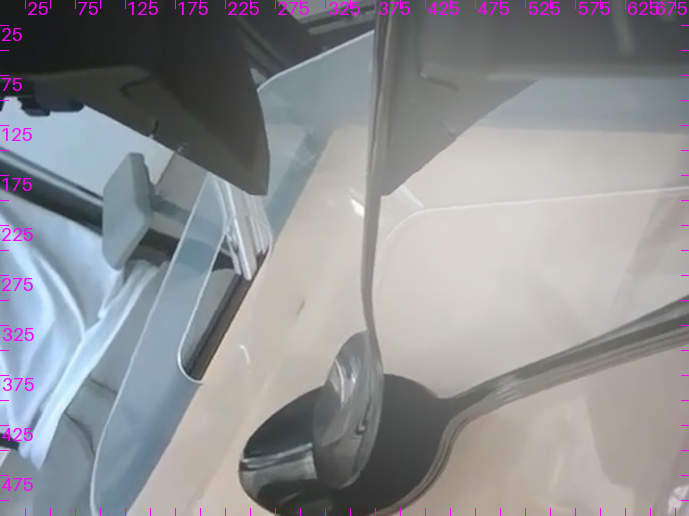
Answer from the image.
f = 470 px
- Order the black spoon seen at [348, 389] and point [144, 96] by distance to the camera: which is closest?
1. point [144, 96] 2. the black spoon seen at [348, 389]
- 1
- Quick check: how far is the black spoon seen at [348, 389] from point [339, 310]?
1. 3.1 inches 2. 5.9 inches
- 1
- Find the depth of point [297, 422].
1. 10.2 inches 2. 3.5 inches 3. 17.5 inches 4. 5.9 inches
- 4
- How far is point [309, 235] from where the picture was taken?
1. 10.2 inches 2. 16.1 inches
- 1
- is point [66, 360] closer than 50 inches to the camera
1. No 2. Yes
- 2
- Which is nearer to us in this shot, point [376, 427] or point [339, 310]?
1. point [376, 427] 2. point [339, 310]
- 1
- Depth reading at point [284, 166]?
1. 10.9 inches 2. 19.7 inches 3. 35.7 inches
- 1
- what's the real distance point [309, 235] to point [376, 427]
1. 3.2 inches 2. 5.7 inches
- 2
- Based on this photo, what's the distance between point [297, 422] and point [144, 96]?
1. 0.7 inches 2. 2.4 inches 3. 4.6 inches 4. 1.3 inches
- 3
